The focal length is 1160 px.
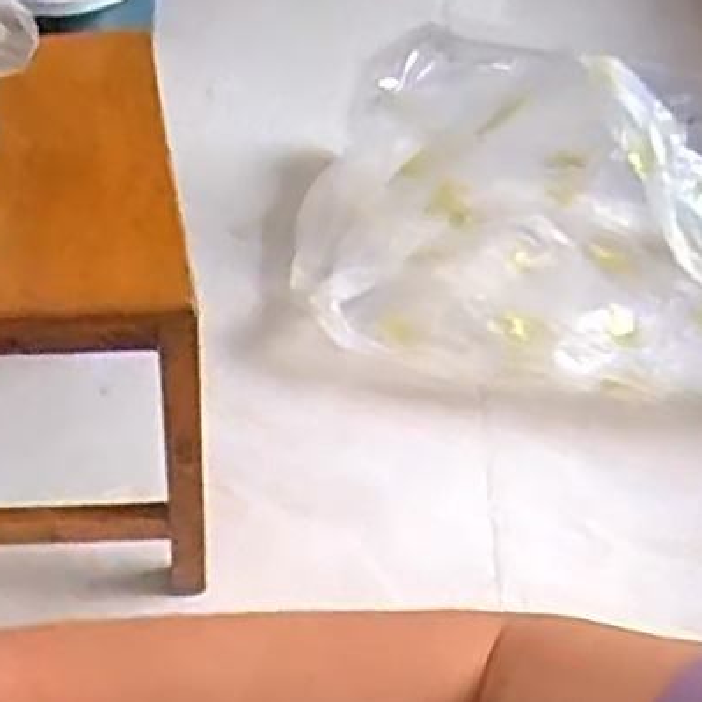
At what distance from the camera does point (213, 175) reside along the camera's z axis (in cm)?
144.2

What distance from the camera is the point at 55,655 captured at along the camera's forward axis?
1.101 feet

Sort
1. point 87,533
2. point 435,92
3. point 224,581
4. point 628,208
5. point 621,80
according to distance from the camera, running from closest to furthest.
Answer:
point 87,533
point 224,581
point 621,80
point 628,208
point 435,92

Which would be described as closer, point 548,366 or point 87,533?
point 87,533

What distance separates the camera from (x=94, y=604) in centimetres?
99.2

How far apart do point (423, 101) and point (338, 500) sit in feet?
2.350

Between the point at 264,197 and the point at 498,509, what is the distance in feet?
1.708

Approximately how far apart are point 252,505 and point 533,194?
554mm

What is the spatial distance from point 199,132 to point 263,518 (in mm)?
571

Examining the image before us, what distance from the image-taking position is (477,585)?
1.125 meters

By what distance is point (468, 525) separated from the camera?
1.152 meters

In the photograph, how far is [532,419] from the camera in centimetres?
122.7

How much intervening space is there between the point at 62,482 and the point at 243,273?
30.1 cm

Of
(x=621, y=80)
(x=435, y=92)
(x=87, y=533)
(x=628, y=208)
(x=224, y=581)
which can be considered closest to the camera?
(x=87, y=533)

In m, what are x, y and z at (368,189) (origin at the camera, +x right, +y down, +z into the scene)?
(0.019, -0.180, 1.292)

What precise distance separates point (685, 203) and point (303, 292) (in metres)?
0.396

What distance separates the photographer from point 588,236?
1422 mm

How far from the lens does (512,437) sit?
1210 millimetres

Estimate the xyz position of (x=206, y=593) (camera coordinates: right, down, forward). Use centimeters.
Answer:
(-12.8, 21.5, 102.0)

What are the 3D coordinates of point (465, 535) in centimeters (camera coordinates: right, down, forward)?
(11.1, 18.1, 114.9)

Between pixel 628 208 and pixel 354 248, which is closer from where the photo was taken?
pixel 354 248

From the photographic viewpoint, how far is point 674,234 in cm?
119.2

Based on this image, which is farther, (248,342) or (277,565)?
(248,342)
